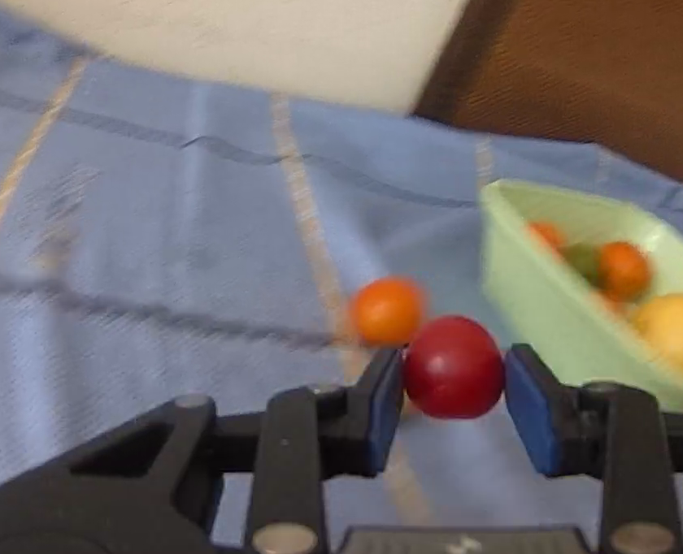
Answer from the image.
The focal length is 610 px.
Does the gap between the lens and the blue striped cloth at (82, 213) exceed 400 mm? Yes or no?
no
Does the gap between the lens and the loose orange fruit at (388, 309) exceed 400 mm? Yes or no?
no
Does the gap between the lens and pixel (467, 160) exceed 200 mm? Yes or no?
yes
